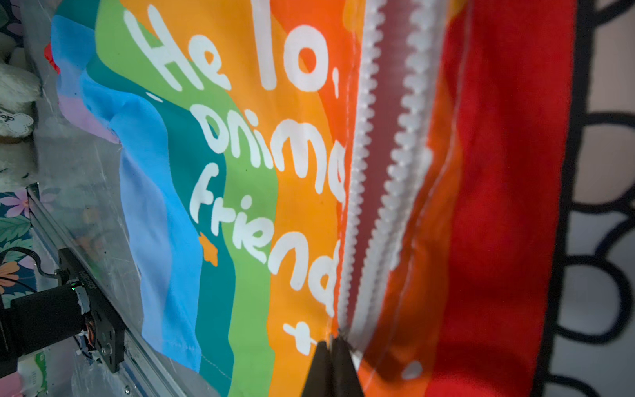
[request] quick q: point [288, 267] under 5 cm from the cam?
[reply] no
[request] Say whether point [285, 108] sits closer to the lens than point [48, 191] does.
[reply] yes
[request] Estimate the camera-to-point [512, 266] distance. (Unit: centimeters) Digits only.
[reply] 7.6
